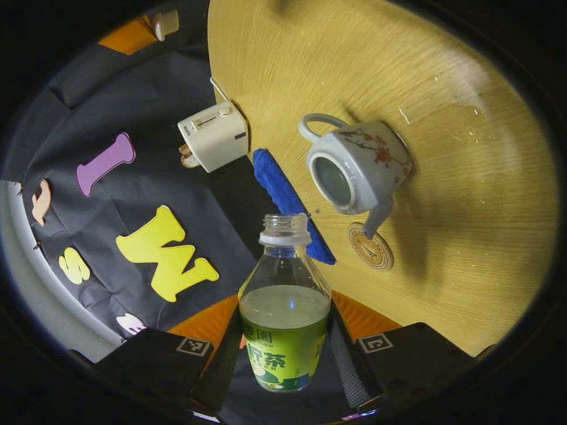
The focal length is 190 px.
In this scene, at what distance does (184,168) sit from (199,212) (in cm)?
16.4

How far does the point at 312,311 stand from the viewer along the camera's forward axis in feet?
0.286

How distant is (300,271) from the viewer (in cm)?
9.7

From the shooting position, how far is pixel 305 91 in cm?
16.8

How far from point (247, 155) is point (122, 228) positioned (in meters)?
0.516

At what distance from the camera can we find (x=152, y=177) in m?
0.476

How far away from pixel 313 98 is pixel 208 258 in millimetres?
535

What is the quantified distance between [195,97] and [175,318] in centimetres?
90.2

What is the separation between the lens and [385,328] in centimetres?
6.6

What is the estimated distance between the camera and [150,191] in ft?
1.571

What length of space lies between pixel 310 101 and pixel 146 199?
0.564 metres

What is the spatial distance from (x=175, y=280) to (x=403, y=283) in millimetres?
617

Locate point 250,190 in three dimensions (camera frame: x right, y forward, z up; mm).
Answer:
(-99, 547, 75)

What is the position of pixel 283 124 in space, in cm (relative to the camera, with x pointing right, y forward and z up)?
(0.1, 26.4, 15.6)

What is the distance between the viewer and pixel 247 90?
286mm

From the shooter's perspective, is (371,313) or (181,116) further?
(181,116)

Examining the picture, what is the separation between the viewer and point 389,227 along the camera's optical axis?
18.4 centimetres

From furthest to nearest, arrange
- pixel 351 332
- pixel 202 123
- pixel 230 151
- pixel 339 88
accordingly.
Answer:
pixel 230 151 > pixel 202 123 > pixel 339 88 > pixel 351 332

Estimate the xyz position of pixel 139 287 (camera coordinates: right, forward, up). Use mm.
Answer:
(-521, 471, -304)

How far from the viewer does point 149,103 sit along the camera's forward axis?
39.2cm

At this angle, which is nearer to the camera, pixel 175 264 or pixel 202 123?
pixel 202 123

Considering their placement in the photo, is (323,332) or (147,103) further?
(147,103)

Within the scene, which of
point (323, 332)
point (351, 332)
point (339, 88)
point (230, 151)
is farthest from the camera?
point (230, 151)
